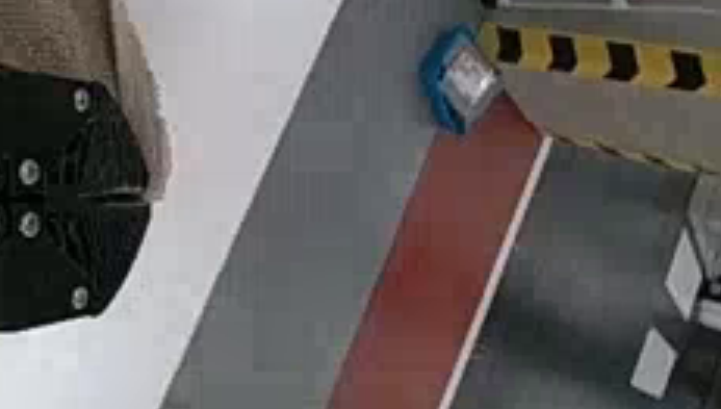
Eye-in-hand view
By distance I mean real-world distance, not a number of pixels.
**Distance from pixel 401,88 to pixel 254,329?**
0.8 meters

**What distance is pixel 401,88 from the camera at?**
2.0 meters

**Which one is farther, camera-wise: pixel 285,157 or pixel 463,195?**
Pixel 463,195

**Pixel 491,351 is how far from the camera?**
3.1 meters

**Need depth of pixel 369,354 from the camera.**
2.3 meters

